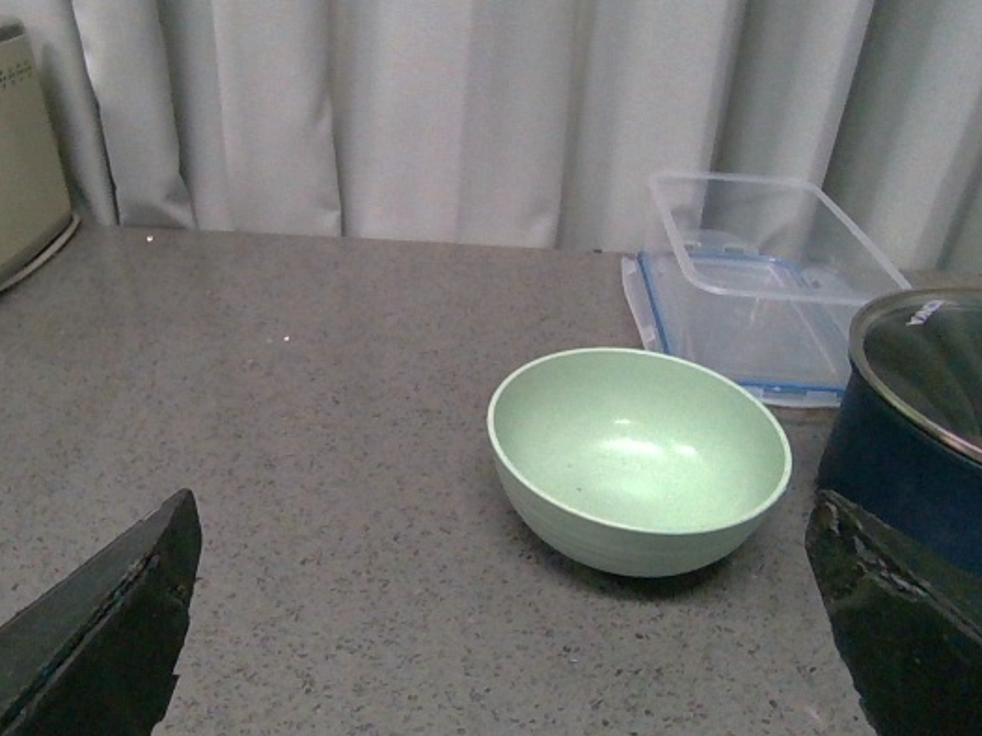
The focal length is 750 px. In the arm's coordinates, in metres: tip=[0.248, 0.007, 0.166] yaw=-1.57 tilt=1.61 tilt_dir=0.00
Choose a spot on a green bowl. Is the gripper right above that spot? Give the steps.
Green bowl: pixel (640, 459)
Where the gripper would land: below the image
Gap right in the image ≈ 0.102 m
Gap up in the image ≈ 0.245 m
Image right, in the arm's axes = (cos(yaw), sin(yaw)) = (cos(-1.57), sin(-1.57)) = (0.001, -1.000)
Image up, in the arm's axes = (-sin(yaw), cos(yaw)) = (1.000, 0.001)
Move = gap right × image right + gap up × image up = 0.102 × (0.001, -1.000) + 0.245 × (1.000, 0.001) = (0.245, -0.102) m
Goal = tip + move = (0.248, 0.007) + (0.245, -0.102) = (0.493, -0.095) m
Distance to move = √(0.245² + (-0.102)²) = 0.265 m
Lined up (within 0.02 m)? 0.265 ≥ 0.02, so no
